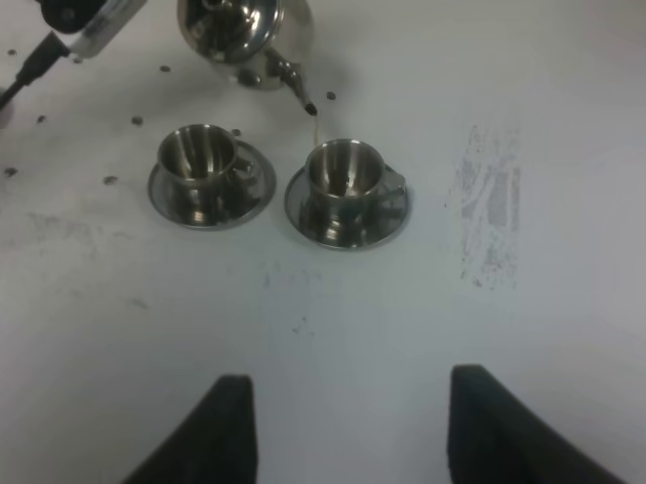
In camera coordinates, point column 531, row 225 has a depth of 45.6 centimeters.
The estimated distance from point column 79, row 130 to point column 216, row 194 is 15.8 centimeters.
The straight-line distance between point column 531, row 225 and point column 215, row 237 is 23.5 centimeters.
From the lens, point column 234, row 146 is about 45.0 centimeters away.
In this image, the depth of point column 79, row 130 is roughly 51.5 centimeters.
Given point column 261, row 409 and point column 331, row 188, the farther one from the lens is point column 331, row 188.
